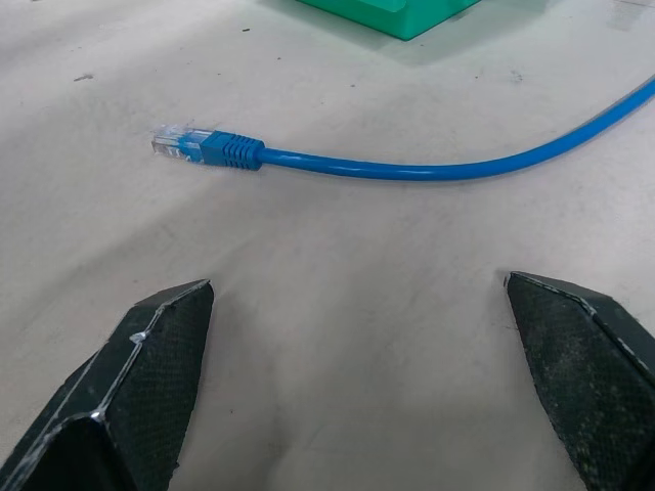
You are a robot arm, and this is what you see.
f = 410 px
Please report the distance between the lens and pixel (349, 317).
~10.1 centimeters
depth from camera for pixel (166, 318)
~7.5 centimeters
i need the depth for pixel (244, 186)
~13.3 centimeters
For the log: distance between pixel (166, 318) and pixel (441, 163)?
~9.6 centimeters
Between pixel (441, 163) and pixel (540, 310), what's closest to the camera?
Pixel (540, 310)
